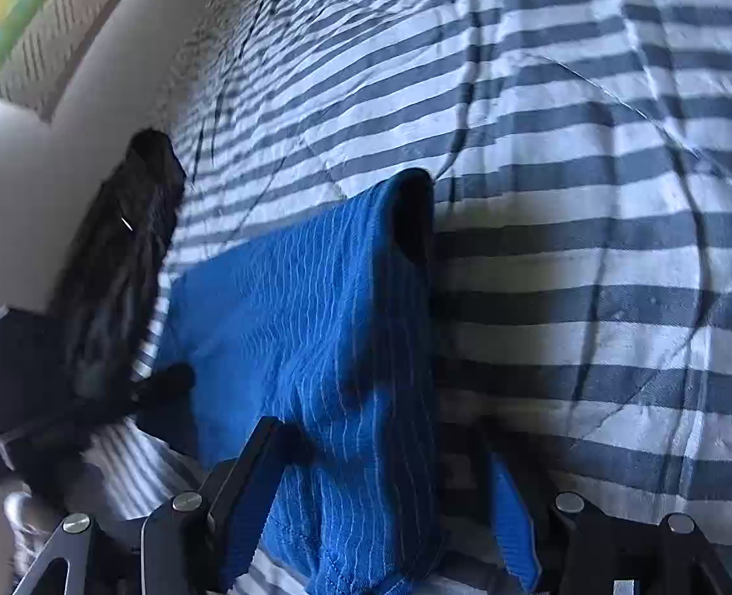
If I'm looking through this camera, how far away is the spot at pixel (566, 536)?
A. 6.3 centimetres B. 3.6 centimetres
A.
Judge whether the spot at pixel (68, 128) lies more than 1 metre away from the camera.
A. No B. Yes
A.
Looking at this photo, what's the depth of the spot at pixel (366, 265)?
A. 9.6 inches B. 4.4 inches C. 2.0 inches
B.
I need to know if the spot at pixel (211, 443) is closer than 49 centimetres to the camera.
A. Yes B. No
A.
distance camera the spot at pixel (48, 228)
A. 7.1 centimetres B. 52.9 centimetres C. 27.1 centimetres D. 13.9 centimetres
B.
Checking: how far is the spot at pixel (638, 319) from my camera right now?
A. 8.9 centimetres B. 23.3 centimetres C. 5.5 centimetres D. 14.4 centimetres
A.
